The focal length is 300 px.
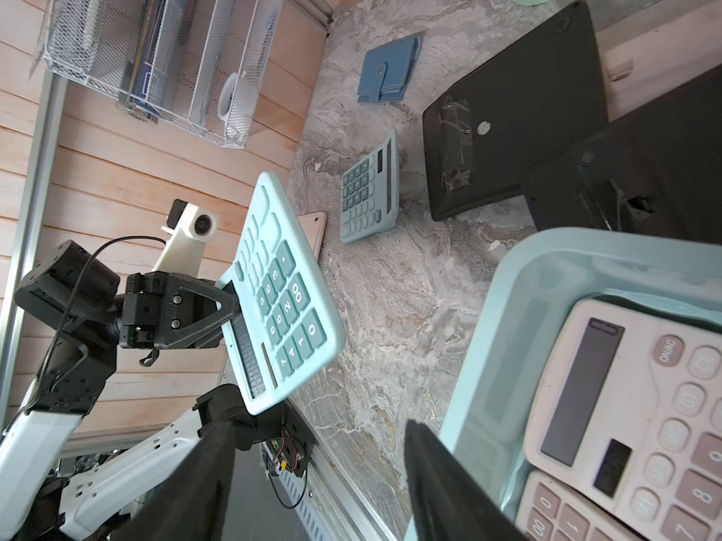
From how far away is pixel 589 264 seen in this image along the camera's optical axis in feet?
0.60

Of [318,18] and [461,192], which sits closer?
[461,192]

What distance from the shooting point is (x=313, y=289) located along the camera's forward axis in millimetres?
173

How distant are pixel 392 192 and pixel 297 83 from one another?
476 mm

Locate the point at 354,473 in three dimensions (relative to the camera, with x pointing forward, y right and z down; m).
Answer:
(0.426, -0.012, 0.263)

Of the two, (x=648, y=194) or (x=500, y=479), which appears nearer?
(x=648, y=194)

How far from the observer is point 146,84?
45.4 cm

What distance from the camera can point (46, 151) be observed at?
43.8cm

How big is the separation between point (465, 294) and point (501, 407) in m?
0.15

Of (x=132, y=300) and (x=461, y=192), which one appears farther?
(x=461, y=192)

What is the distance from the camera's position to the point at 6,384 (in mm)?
469

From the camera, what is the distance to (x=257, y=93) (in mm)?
553

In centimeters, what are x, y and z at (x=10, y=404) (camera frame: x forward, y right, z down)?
(48.8, -66.0, 23.7)

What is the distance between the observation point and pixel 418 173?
16.89 inches

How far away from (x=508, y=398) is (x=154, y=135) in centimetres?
68.0

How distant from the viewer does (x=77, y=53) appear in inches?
14.98

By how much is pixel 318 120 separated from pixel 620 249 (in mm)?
595

